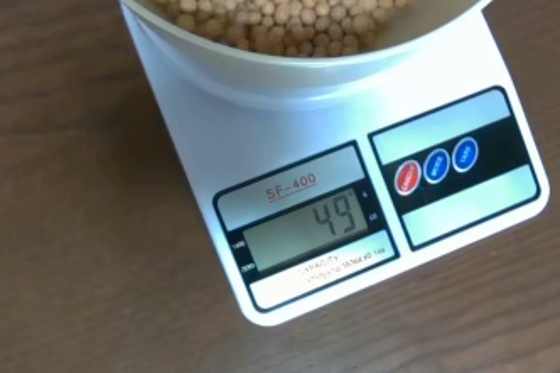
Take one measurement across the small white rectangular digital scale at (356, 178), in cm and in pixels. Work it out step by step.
True span ≈ 15.2 cm
Opposite edges: (186, 172), (497, 48)
Apparent span = √((497 - 186)² + (172 - 48)²) = 335 px
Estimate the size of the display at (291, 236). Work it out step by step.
True span ≈ 5.2 cm
Opposite edges: (252, 252), (360, 209)
Apparent span = √((360 - 252)² + (252 - 209)²) = 116 px
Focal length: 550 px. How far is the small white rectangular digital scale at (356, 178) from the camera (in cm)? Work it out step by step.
Depth = focal length · true span / apparent span = 550 · 15.2 / 335 = 25.0 cm
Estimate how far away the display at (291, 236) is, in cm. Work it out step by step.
Depth = focal length · true span / apparent span = 550 · 5.2 / 116 = 24.7 cm
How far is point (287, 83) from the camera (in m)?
0.189
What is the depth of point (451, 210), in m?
0.250
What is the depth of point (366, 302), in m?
0.261
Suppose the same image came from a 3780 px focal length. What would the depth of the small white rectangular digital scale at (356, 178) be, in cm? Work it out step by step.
Depth = focal length · true span / apparent span = 3780 · 15.2 / 335 = 171.5 cm
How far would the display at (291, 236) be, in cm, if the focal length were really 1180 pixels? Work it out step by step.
Depth = focal length · true span / apparent span = 1180 · 5.2 / 116 = 52.9 cm
